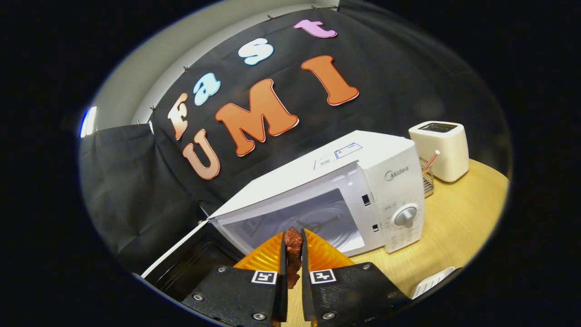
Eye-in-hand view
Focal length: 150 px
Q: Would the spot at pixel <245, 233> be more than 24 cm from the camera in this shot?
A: yes
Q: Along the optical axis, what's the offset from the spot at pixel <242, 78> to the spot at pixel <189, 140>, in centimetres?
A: 15.5 cm
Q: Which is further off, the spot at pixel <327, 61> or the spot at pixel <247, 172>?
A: the spot at pixel <247, 172>
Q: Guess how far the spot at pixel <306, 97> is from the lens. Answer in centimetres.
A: 53.8 cm
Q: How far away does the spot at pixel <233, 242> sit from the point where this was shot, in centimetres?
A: 27.9 cm
